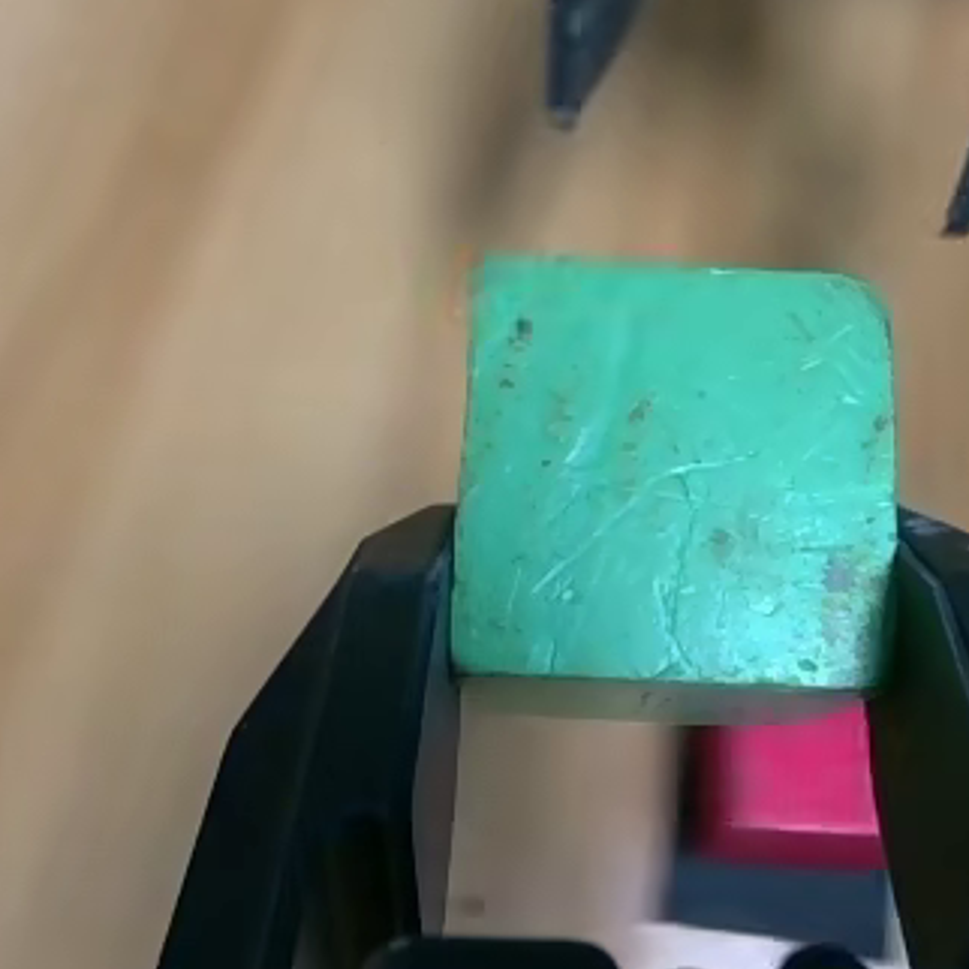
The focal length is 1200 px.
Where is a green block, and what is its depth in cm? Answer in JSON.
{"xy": [669, 467], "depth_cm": 10.7}
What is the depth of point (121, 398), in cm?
27.6
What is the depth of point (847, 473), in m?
0.11
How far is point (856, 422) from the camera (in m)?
0.11
